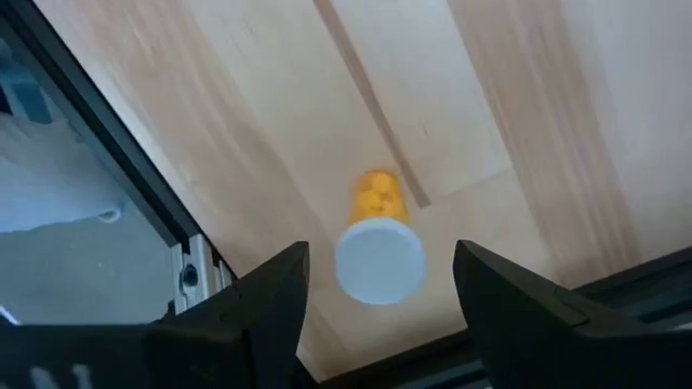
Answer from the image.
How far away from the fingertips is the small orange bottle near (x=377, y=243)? 1.5 cm
